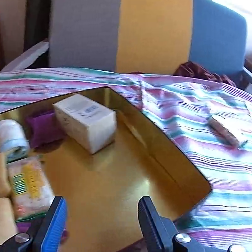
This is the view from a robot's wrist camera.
is the cream box located at (87, 122) over 120 millimetres wide
Answer yes or no.
no
Tell me the distance between the camera and the purple pouch located at (43, 126). In mm, please.
307 millimetres
The cream box located at (87, 122) is how far from the camera, in mm?
261 millimetres
From where this photo was taken, how far away is the yellow-printed snack packet located at (31, 184), in mm?
231 millimetres
